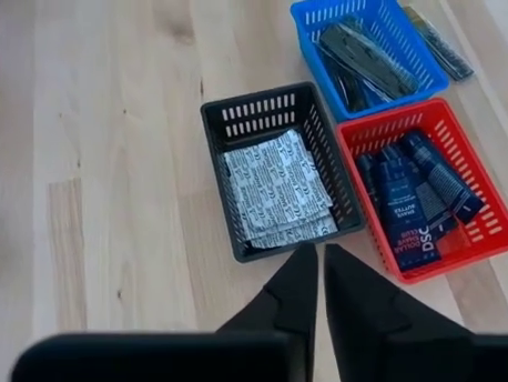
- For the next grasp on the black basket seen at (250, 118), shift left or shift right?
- left
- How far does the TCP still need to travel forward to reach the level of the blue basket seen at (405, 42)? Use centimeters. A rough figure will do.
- about 32 cm
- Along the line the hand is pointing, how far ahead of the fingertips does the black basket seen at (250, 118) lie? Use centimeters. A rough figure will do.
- about 27 cm
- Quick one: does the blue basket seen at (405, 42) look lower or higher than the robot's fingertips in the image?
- higher
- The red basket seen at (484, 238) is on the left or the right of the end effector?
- right
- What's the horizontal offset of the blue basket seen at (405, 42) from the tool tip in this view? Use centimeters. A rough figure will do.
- 11 cm right
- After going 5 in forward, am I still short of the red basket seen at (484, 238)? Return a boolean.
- true
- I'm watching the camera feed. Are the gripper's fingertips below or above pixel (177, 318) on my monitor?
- above
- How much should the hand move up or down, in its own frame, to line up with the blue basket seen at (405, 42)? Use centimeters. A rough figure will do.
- 8 cm up
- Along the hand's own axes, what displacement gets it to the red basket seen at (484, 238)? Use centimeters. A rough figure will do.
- 17 cm right; 9 cm down; 20 cm forward
